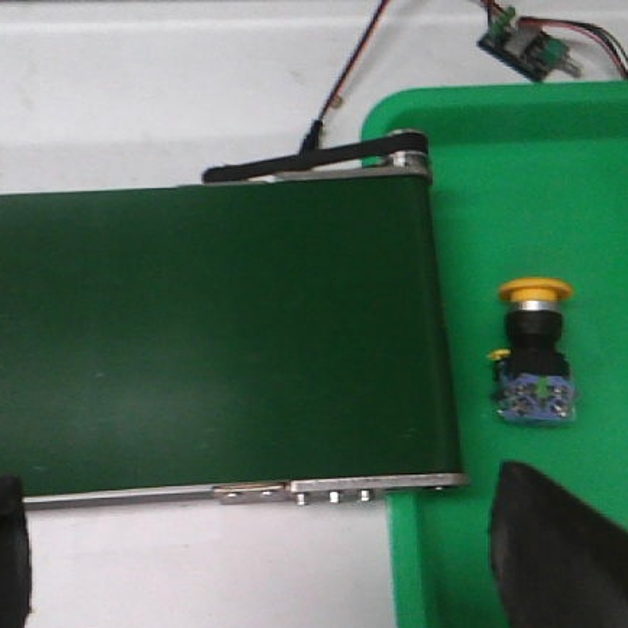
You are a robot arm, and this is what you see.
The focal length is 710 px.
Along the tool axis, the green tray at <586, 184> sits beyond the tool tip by 33.3 centimetres.
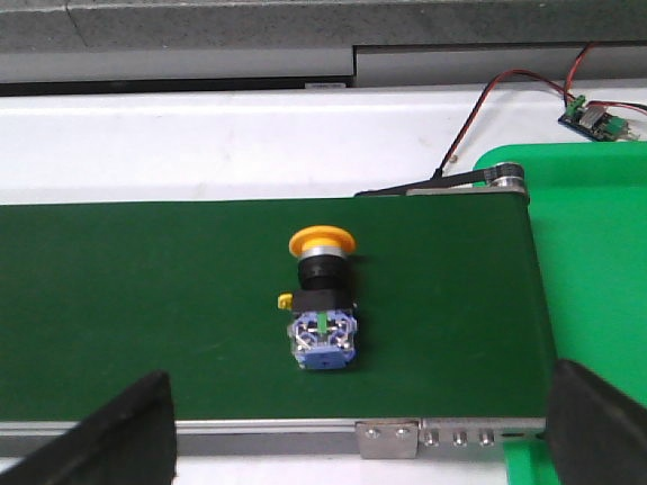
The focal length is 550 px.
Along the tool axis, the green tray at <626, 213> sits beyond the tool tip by 31.2 centimetres.
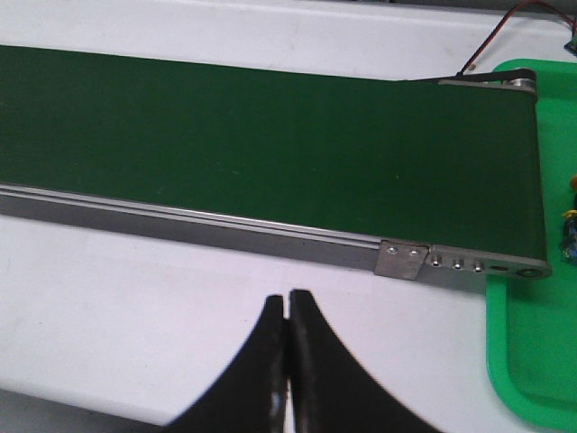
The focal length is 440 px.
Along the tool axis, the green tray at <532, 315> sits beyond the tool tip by 19.7 centimetres.
